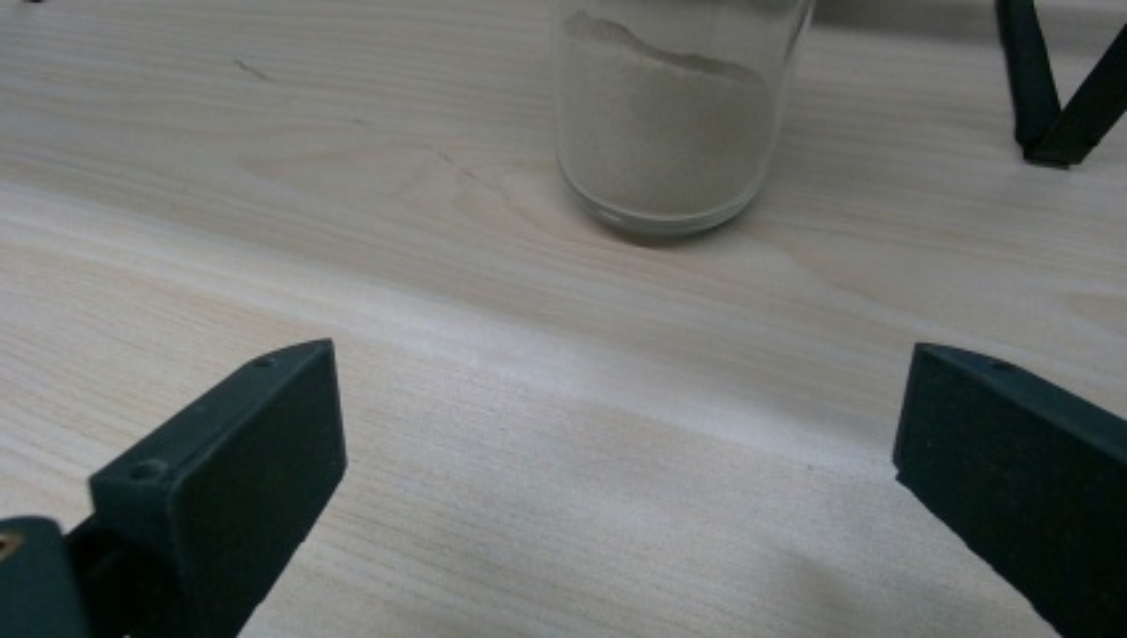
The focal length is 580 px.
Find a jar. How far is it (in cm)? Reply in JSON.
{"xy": [673, 67], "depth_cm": 14.5}
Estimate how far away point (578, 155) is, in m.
0.178
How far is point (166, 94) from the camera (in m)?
0.250
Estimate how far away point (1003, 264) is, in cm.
17.9
